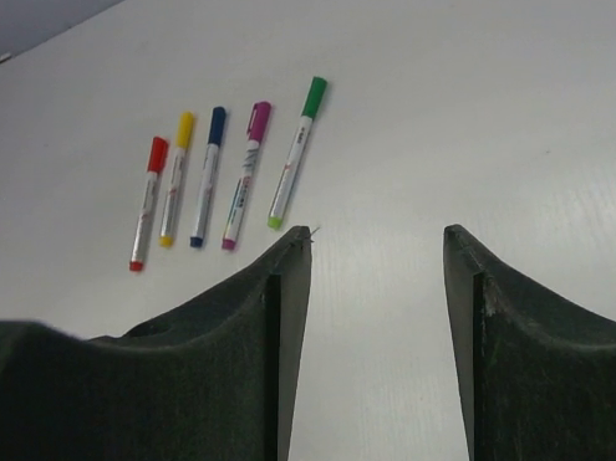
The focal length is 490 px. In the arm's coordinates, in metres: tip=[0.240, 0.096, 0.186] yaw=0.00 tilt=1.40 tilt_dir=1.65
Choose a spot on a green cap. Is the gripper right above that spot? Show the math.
Green cap: at (317, 85)
Where the gripper would land: (506, 335)
Gap right in the image ≈ -0.134 m
Gap up in the image ≈ 0.223 m
Image right, in the arm's axes = (cos(yaw), sin(yaw)) = (cos(0.00), sin(0.00)) = (1.000, 0.000)
Image up, in the arm's axes = (-sin(yaw), cos(yaw)) = (0.000, 1.000)
Move = gap right × image right + gap up × image up = -0.134 × (1.000, 0.000) + 0.223 × (0.000, 1.000) = (-0.134, 0.223) m
New position = tip + move = (0.240, 0.096) + (-0.134, 0.223) = (0.106, 0.319) m
Length of the move = √((-0.134)² + 0.223²) = 0.260 m
Lined up (within 0.02 m)? 0.260 ≥ 0.02, so no
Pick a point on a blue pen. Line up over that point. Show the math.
Blue pen: at (218, 114)
Where the gripper would land: (506, 335)
Gap right in the image ≈ -0.248 m
Gap up in the image ≈ 0.227 m
Image right, in the arm's axes = (cos(yaw), sin(yaw)) = (cos(0.00), sin(0.00)) = (1.000, 0.000)
Image up, in the arm's axes = (-sin(yaw), cos(yaw)) = (0.000, 1.000)
Move = gap right × image right + gap up × image up = -0.248 × (1.000, 0.000) + 0.227 × (0.000, 1.000) = (-0.248, 0.227) m
New position = tip + move = (0.240, 0.096) + (-0.248, 0.227) = (-0.008, 0.323) m
Length of the move = √((-0.248)² + 0.227²) = 0.336 m
Lined up before moving (within 0.02 m)? 0.336 ≥ 0.02, so no
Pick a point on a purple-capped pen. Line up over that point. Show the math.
Purple-capped pen: at (256, 124)
Where the gripper would land: (506, 335)
Gap right in the image ≈ -0.198 m
Gap up in the image ≈ 0.201 m
Image right, in the arm's axes = (cos(yaw), sin(yaw)) = (cos(0.00), sin(0.00)) = (1.000, 0.000)
Image up, in the arm's axes = (-sin(yaw), cos(yaw)) = (0.000, 1.000)
Move = gap right × image right + gap up × image up = -0.198 × (1.000, 0.000) + 0.201 × (0.000, 1.000) = (-0.198, 0.201) m
New position = tip + move = (0.240, 0.096) + (-0.198, 0.201) = (0.042, 0.297) m
Length of the move = √((-0.198)² + 0.201²) = 0.282 m
Lined up before moving (within 0.02 m)? 0.282 ≥ 0.02, so no
